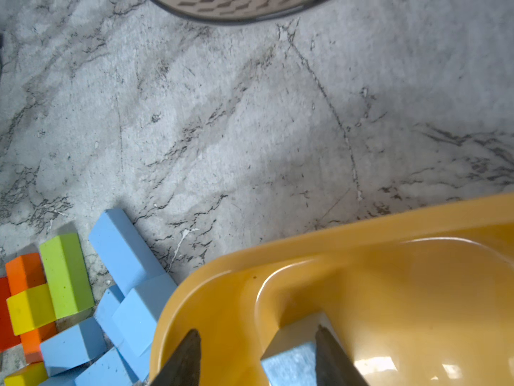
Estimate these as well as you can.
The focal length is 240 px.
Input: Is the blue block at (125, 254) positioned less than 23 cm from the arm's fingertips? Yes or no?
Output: yes
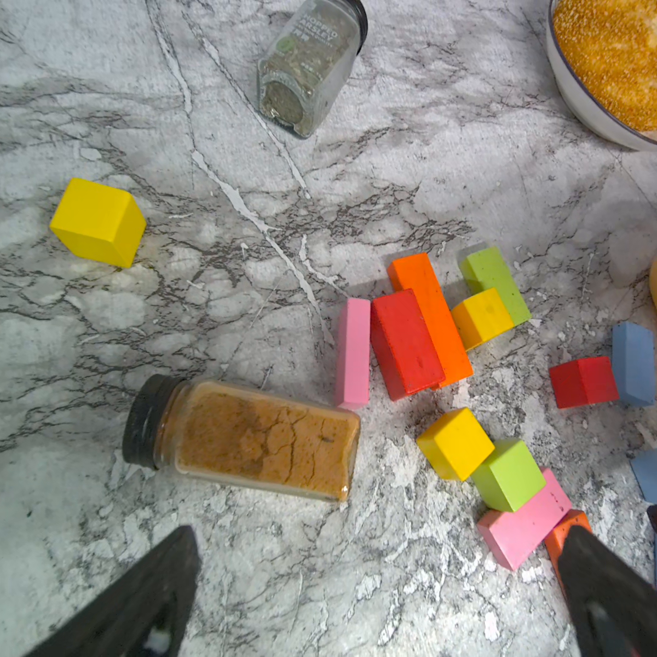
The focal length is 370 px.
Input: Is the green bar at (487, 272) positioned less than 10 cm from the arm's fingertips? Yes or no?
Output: no
